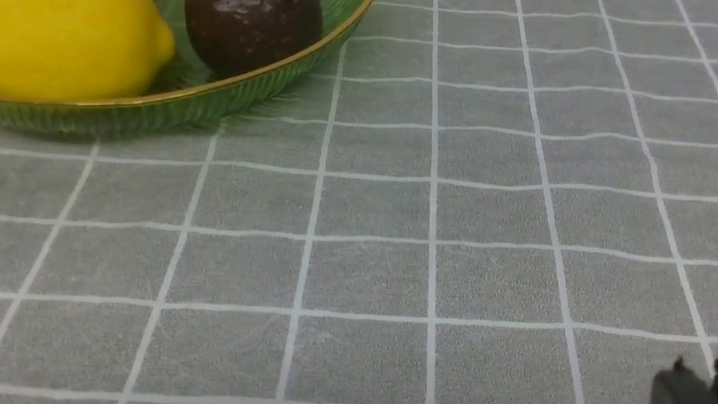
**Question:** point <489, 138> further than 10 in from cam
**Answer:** Yes

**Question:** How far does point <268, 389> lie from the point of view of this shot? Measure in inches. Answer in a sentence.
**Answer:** The photo places point <268, 389> at a depth of 10.2 in.

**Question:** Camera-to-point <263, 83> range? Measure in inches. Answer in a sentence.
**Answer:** Looking through the camera, point <263, 83> is about 14.0 in away.

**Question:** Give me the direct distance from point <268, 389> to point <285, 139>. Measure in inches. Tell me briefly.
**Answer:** Straight-line distance, point <268, 389> to point <285, 139>: 5.5 in.

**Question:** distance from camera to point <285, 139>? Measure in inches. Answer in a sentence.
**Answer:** Looking through the camera, point <285, 139> is about 14.3 in away.

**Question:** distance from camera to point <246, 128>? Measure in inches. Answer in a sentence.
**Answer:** Point <246, 128> is at a depth of 14.6 in.

